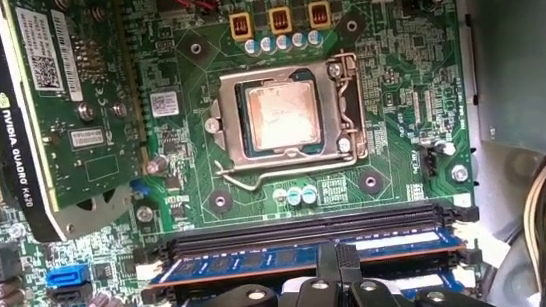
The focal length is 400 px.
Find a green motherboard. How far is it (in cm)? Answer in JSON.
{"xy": [287, 87], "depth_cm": 18.5}
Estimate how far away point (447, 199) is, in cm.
19.5
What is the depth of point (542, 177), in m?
0.182
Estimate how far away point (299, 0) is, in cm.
18.5
